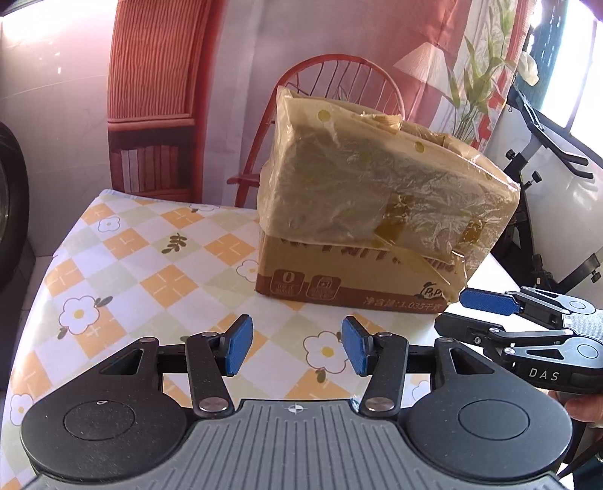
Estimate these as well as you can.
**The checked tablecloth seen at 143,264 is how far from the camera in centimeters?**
33.4

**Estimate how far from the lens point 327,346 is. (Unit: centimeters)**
31.1

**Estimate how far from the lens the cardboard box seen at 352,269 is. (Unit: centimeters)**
31.6

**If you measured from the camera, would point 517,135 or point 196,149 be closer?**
point 196,149

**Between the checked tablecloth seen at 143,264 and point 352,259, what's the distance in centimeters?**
26.5

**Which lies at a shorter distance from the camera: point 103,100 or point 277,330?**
point 277,330

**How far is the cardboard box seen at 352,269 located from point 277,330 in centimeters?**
11.0

